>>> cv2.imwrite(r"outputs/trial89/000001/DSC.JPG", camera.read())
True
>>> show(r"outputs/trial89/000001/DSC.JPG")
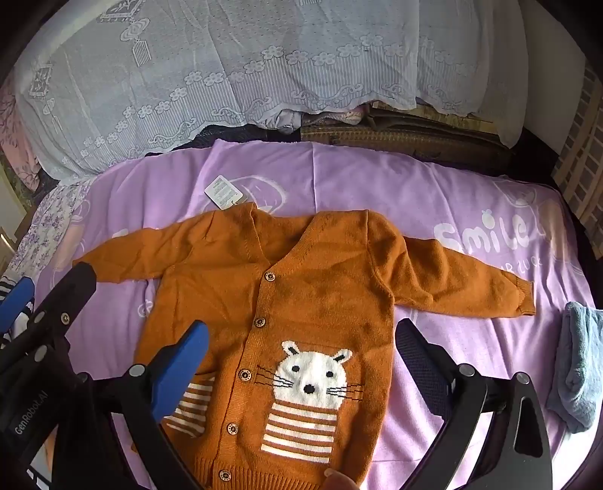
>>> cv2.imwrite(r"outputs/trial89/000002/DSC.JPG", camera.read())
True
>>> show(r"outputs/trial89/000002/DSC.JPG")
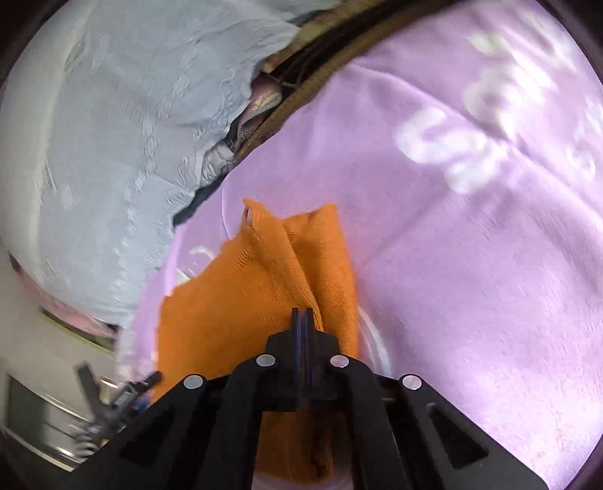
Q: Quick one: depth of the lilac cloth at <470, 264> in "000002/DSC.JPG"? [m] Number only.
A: 0.074
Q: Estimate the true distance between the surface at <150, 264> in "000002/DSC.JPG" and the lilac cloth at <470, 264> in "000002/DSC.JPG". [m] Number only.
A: 0.804
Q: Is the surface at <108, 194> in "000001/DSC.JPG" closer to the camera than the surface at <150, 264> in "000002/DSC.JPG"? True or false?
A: True
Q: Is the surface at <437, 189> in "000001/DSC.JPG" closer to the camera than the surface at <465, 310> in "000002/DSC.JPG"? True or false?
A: False
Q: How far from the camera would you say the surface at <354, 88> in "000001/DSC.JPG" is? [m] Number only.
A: 0.424
